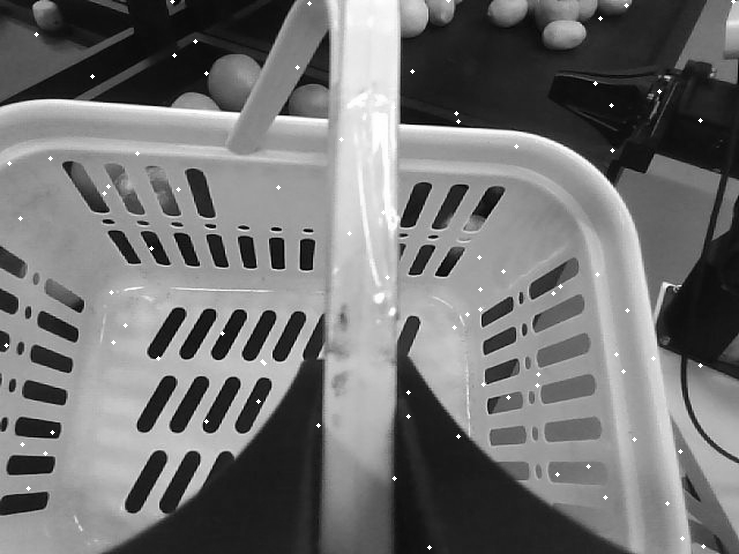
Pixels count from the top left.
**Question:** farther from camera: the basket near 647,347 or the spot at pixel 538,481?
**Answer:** The spot at pixel 538,481

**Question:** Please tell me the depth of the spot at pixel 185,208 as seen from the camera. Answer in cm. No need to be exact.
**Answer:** 27cm

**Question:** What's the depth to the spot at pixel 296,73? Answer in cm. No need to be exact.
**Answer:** 18cm

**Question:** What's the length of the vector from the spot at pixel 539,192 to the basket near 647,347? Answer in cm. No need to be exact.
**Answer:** 7cm

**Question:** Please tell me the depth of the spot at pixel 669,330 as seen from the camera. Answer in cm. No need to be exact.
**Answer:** 55cm

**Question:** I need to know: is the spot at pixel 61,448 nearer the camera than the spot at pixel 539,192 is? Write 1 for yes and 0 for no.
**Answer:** 0

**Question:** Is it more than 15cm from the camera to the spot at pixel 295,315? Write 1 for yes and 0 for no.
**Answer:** 1

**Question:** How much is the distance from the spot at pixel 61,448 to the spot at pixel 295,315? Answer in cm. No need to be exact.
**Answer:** 14cm

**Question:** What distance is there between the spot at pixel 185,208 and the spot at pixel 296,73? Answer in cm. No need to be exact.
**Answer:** 12cm

